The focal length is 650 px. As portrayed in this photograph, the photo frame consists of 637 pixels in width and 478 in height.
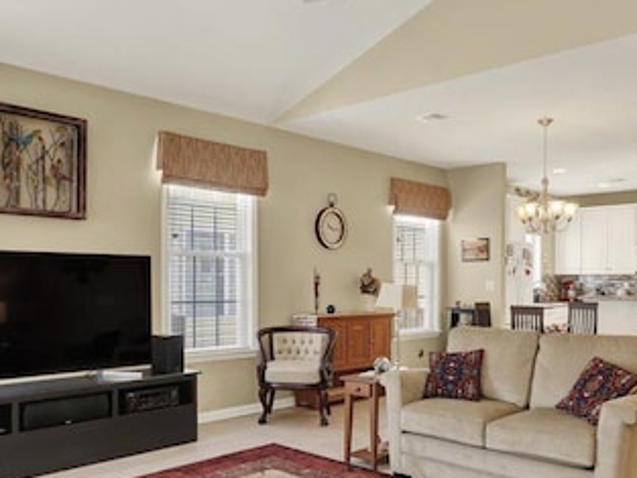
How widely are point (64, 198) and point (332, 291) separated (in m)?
3.07

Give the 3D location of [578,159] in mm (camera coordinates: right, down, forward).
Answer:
(3129, -936, 7858)

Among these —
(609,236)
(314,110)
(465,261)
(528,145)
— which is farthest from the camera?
(609,236)

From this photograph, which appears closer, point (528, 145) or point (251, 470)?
point (251, 470)

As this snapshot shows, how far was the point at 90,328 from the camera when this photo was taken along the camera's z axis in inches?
189

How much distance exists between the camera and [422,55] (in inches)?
201

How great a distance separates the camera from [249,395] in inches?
244

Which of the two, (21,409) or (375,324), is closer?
(21,409)

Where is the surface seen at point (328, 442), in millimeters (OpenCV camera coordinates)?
(84, 1624, 5077)

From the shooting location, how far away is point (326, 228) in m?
6.96

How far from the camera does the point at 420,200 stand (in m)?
8.13

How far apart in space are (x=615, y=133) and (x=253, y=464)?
478 cm

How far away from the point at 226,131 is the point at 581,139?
12.0 feet

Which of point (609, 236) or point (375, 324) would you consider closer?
point (375, 324)

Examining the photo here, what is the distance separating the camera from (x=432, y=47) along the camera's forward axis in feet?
16.5

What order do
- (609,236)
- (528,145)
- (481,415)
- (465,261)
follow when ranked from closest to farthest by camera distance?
(481,415)
(528,145)
(465,261)
(609,236)

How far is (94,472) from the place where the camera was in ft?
14.2

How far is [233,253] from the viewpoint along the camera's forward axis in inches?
244

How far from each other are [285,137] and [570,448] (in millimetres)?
4313

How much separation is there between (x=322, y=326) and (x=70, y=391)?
264 centimetres

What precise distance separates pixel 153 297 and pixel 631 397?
3.73 metres

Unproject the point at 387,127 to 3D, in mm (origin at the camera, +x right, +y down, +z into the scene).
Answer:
(682, -1081, 6456)

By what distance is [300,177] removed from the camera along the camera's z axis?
6778 mm
